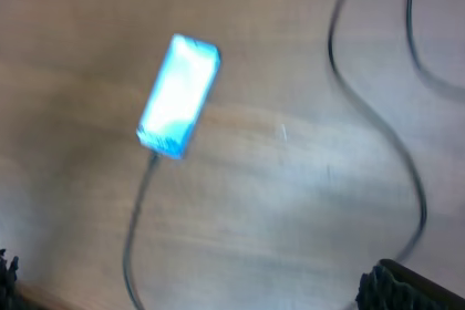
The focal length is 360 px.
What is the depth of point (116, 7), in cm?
56.2
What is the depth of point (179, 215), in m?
0.50
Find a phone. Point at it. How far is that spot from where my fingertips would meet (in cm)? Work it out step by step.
Where the fingertips would meet: pixel (196, 276), depth ≈ 9.5 cm
Phone: pixel (192, 62), depth ≈ 50.2 cm
Forward = object depth - fingertip depth = 50.2 - 9.5 = 40.7 cm
Right of the fingertips ≈ -0.7 cm
Down from the fingertips ≈ -14.9 cm
Straight-line distance = √(forward² + right² + down²) = √(40.7² + (-0.7)² + (-14.9)²) = 43.3 cm
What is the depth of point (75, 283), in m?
0.55
